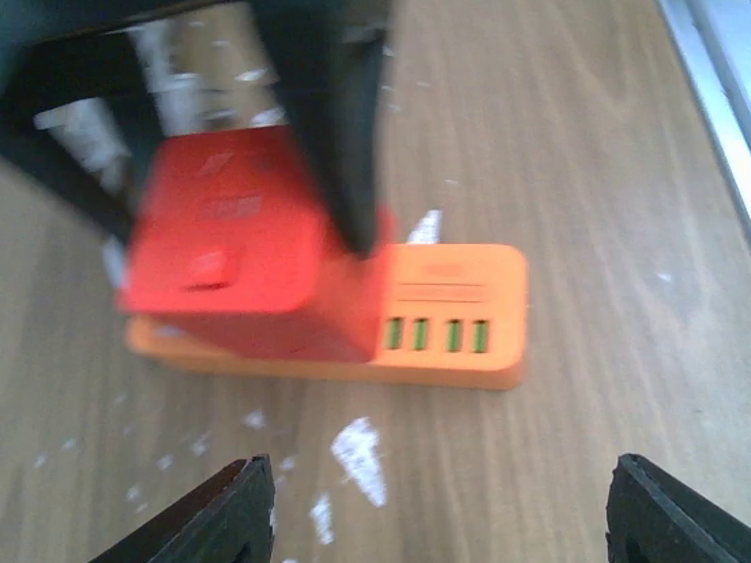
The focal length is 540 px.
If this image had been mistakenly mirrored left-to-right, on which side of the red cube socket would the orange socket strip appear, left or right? Left.
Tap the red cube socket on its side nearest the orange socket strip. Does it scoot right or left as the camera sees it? Left.
